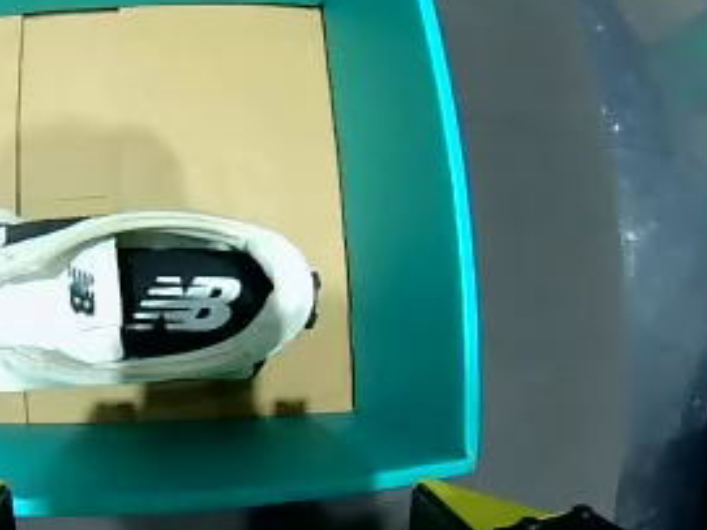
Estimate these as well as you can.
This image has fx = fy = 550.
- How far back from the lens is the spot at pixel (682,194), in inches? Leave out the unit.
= 67.0
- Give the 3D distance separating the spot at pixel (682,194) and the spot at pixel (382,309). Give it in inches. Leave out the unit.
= 72.1
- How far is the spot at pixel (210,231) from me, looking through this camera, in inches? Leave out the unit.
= 9.4
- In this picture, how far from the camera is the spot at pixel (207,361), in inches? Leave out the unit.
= 9.2
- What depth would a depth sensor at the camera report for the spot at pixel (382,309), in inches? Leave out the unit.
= 12.5
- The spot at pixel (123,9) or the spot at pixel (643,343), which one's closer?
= spot at pixel (123,9)
